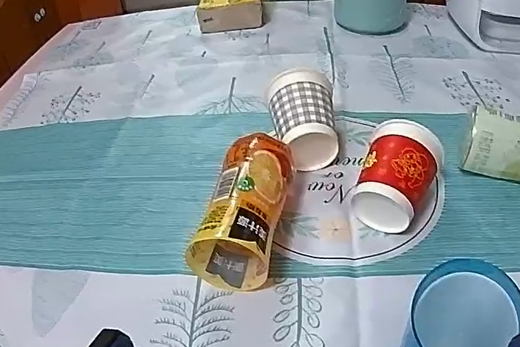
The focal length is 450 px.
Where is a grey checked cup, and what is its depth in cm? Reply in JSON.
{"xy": [304, 117], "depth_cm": 40.8}
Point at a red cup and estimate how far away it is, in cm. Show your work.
Pixel: (395, 174)
Opposite edges: (377, 230), (418, 124)
Size in pixels = sqrt((418 - 377)**2 + (230 - 124)**2) = 114 px
Actual size ~ 9.7 cm
Depth = focal length * actual size / size in pixels = 450 * 9.7 / 114 = 38.3 cm
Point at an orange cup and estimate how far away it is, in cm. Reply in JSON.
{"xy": [241, 209], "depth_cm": 32.4}
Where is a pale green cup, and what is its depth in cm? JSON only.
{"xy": [514, 148], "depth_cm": 38.7}
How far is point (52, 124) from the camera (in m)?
0.510
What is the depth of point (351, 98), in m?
0.528
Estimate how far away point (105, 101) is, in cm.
53.9
